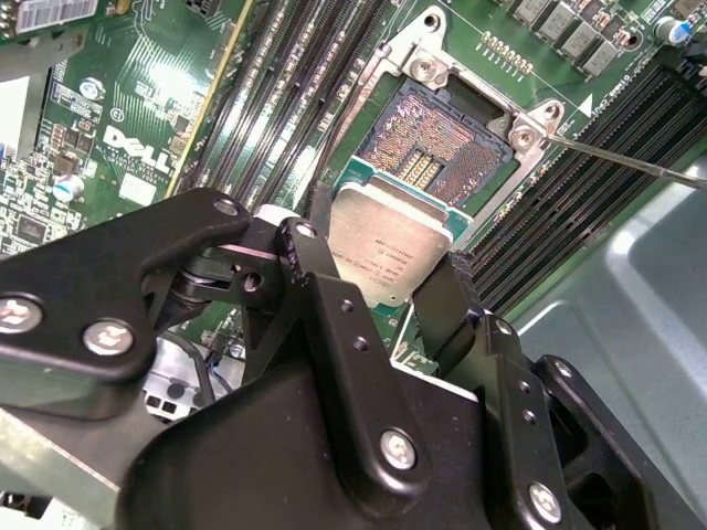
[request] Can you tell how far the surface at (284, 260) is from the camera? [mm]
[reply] 108
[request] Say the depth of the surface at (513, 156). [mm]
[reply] 171
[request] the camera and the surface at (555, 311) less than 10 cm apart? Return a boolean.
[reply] false
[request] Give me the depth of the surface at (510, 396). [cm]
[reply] 9.0
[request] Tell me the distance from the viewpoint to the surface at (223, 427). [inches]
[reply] 2.4
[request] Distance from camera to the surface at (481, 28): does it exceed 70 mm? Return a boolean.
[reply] true
